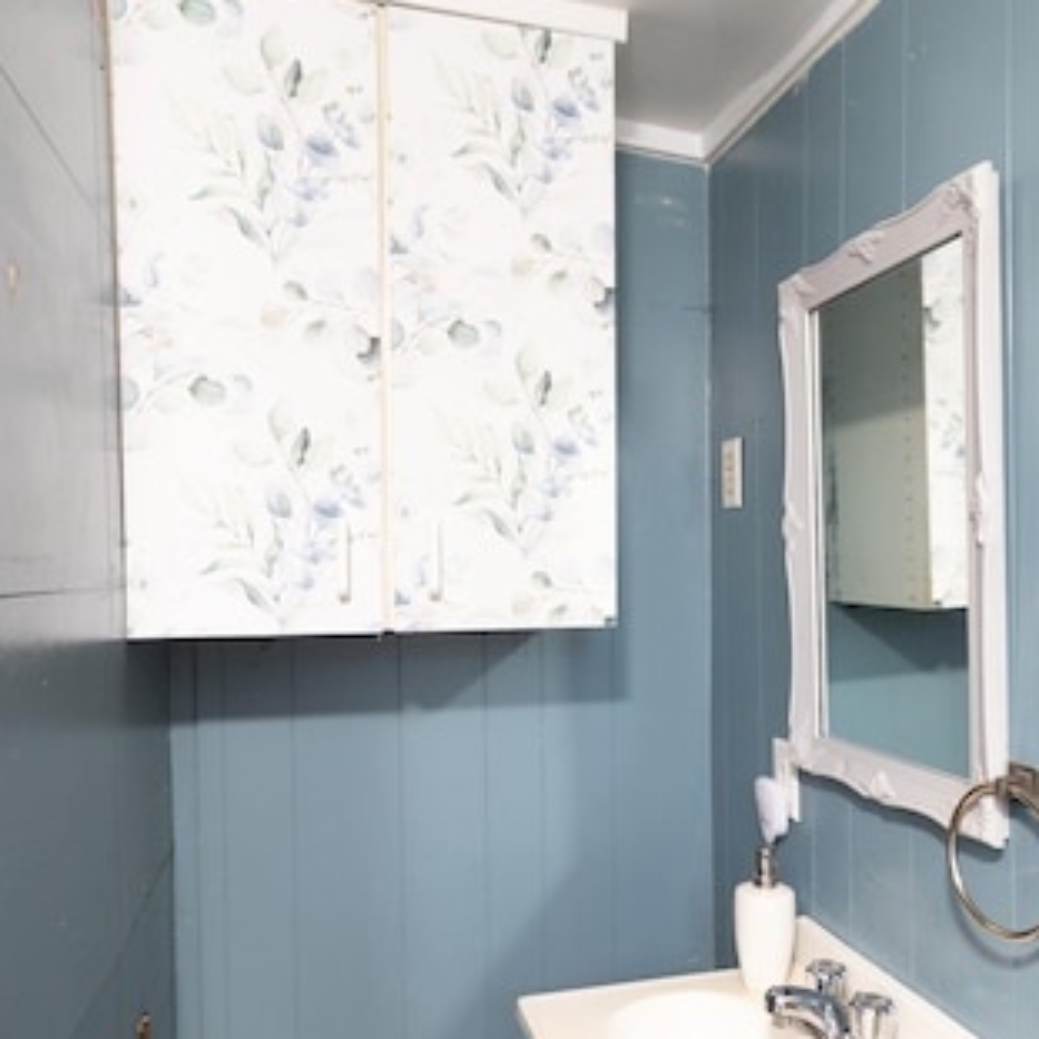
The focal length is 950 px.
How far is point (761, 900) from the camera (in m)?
1.363
